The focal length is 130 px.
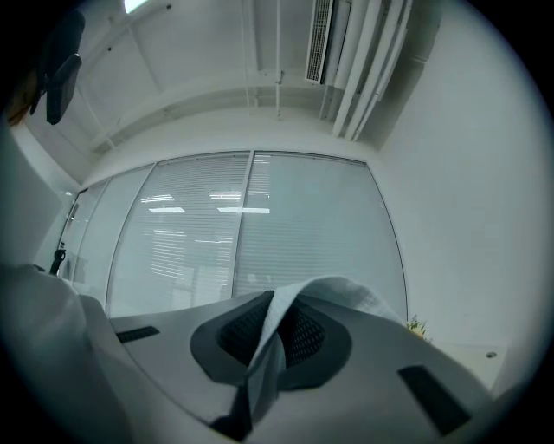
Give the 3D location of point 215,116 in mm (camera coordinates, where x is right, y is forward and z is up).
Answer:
(-868, 1449, 1522)

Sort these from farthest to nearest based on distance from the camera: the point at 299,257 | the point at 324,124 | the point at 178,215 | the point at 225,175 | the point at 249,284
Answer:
the point at 324,124, the point at 225,175, the point at 178,215, the point at 299,257, the point at 249,284

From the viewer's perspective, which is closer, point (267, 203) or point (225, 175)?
point (267, 203)

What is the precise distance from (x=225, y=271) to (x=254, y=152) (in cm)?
99.2

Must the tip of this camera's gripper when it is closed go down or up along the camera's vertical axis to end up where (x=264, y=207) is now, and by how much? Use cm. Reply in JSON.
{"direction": "up", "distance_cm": 16.1}

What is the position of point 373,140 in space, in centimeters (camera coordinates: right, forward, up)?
(124.3, 128.7, 108.1)

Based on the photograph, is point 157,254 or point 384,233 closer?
point 157,254

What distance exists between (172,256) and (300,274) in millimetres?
786

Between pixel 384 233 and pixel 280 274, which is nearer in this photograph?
pixel 280 274

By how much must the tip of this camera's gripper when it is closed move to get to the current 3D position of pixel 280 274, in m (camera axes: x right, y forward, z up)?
(0.025, 0.566, -0.213)

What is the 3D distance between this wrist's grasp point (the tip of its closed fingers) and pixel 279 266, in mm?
610

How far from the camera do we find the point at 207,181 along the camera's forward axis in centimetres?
94.4

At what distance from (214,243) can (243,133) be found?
1175 millimetres

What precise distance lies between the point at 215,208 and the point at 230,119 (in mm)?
1381

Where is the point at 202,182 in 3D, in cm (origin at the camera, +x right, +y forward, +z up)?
(-58.4, 94.0, 33.2)

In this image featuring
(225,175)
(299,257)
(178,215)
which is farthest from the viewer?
(225,175)

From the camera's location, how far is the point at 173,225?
77.7cm

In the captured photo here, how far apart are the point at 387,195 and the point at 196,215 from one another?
150.0cm

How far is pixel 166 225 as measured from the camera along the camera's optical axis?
775 millimetres

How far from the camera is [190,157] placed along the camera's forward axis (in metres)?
1.069

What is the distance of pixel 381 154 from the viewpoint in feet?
3.778

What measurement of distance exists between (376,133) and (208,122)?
2140mm

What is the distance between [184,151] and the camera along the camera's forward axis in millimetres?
1117

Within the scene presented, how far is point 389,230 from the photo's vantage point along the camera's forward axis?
0.793m

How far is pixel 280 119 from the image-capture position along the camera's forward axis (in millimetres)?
1379

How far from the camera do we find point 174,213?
2.672 ft

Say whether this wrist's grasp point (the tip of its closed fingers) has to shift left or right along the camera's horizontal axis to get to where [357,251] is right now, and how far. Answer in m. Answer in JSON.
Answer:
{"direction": "right", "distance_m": 0.509}
